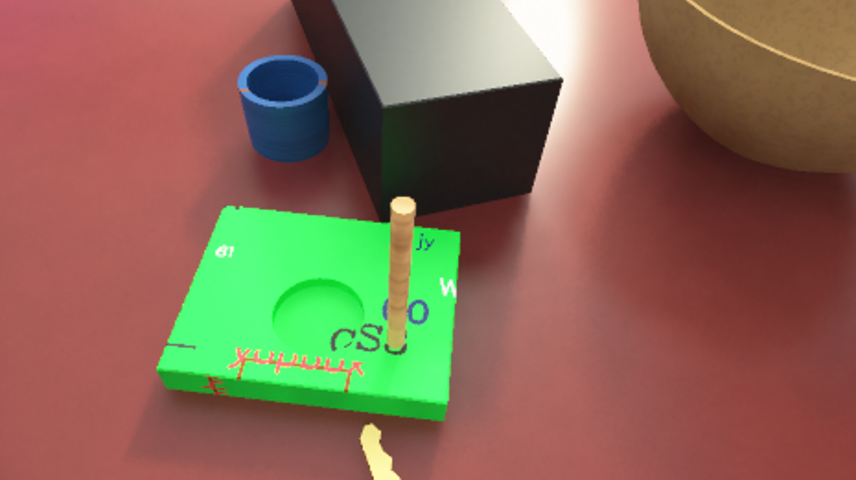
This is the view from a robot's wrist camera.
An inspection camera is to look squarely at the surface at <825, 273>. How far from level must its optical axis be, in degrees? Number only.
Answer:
90
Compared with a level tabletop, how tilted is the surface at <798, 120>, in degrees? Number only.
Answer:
72
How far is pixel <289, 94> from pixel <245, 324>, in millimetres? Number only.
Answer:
106
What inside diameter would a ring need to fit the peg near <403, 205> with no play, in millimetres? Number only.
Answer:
5
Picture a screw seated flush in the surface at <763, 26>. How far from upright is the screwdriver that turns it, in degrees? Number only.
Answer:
45
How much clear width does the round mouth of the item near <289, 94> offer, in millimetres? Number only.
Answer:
25
